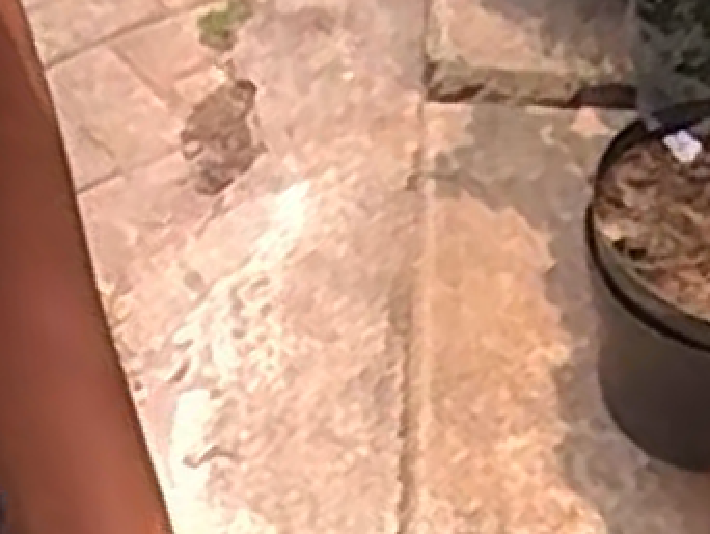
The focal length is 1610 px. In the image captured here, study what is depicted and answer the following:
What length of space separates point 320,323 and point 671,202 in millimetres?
413

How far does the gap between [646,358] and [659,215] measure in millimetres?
267

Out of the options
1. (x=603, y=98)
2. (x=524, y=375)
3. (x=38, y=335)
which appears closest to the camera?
(x=38, y=335)

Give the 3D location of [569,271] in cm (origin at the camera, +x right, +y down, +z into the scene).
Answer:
(21.5, 0.4, 160.7)

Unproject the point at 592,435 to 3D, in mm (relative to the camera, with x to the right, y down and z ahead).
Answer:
(218, 154, 1481)

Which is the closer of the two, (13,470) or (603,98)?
(13,470)

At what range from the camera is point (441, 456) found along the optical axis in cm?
147.7

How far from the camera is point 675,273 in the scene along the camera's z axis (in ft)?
4.316

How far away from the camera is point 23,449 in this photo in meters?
0.410

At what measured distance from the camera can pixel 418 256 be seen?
165.2 cm

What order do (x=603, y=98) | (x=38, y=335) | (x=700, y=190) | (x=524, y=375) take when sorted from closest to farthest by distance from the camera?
(x=38, y=335) < (x=700, y=190) < (x=524, y=375) < (x=603, y=98)

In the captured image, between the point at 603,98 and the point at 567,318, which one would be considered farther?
the point at 603,98

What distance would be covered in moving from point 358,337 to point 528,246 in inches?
7.88

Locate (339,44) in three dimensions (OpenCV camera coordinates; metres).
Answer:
(-0.019, -0.271, 1.960)

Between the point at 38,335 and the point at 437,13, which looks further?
the point at 437,13

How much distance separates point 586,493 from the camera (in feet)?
4.715

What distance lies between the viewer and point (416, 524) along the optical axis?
1.440 m

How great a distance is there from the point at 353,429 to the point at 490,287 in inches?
8.39

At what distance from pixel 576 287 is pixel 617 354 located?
0.259 feet

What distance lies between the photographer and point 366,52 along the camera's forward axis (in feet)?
6.316

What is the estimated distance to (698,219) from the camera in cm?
136.8

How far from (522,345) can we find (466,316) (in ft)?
0.222

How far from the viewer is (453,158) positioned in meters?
1.729
